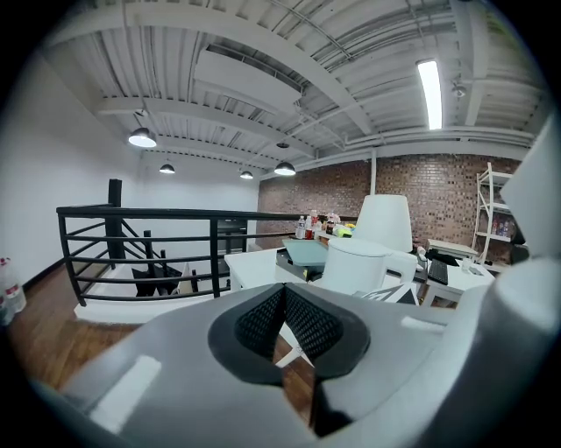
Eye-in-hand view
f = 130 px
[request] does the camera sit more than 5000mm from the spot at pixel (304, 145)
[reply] no
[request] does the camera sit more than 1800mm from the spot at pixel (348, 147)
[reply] yes
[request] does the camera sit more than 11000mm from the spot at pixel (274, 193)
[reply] no
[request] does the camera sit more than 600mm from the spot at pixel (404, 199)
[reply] no
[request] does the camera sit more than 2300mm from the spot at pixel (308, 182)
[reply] yes
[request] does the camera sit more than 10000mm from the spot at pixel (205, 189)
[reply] no
